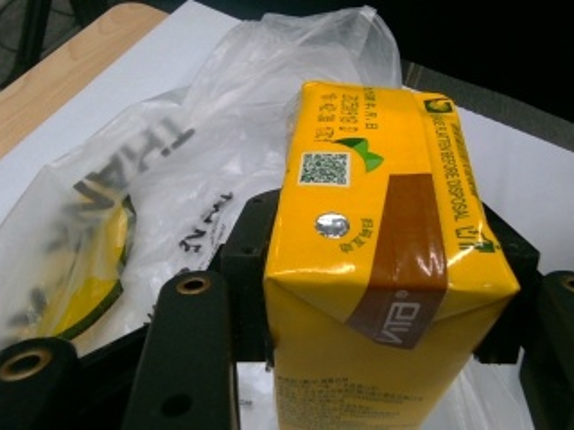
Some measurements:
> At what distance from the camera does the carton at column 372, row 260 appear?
6.8 centimetres
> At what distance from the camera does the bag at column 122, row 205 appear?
25.3 centimetres
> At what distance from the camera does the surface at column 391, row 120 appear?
9.6 centimetres
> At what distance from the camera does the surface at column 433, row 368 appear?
8.3 centimetres
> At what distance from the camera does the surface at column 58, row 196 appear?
21.7 centimetres
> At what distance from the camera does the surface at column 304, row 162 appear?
8.6 centimetres
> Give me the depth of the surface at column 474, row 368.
23.2 centimetres
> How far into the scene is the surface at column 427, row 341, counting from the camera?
7.6 centimetres
